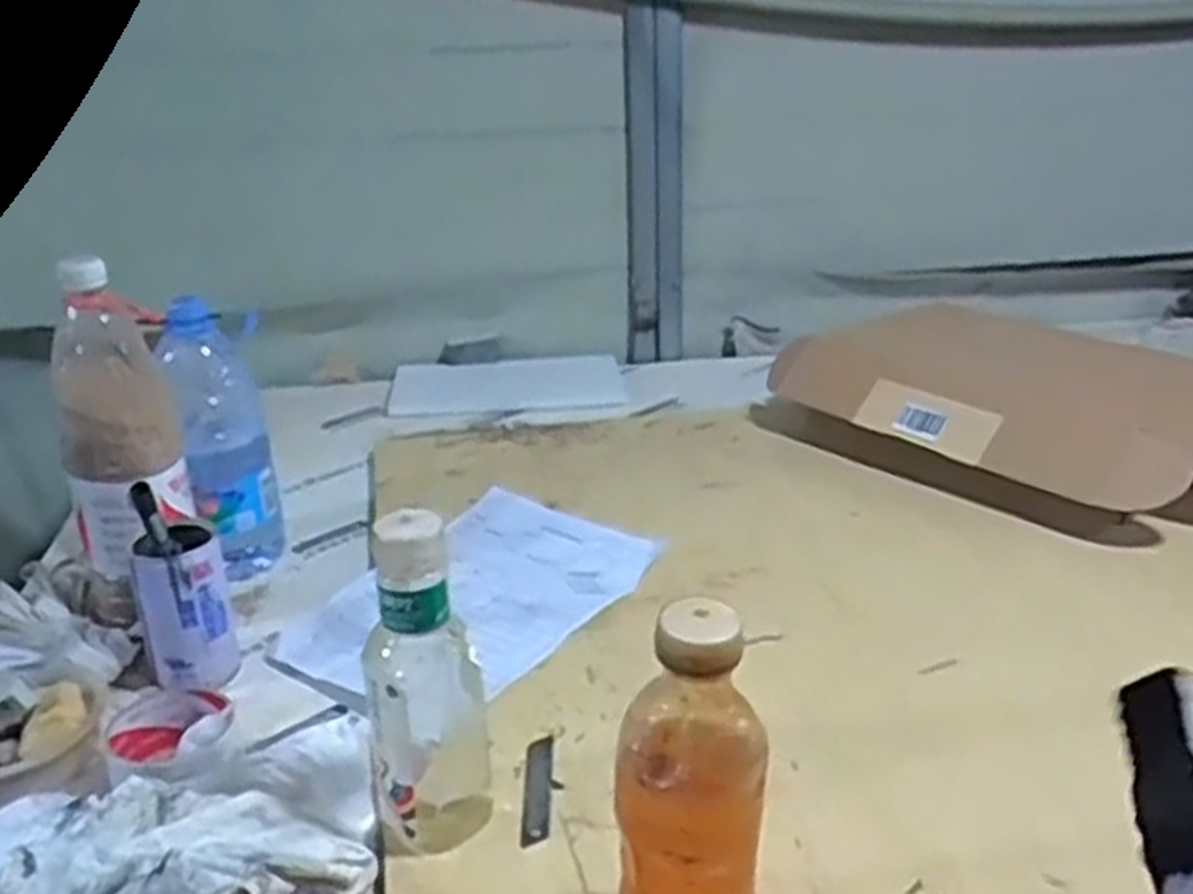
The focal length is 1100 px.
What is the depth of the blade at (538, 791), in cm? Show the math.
Edges: (541, 737), (534, 844)
Physical size ≈ 6.9 cm
Apparent size = √((541 - 534)² + (844 - 737)²) = 107 px
Depth = focal length × physical size / apparent size = 1100 × 6.9 / 107 = 70.9 cm
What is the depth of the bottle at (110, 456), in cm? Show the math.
Edges: (70, 256), (134, 624)
Physical size ≈ 29.4 cm
Apparent size = √((134 - 70)² + (624 - 256)²) = 374 px
Depth = focal length × physical size / apparent size = 1100 × 29.4 / 374 = 86.5 cm
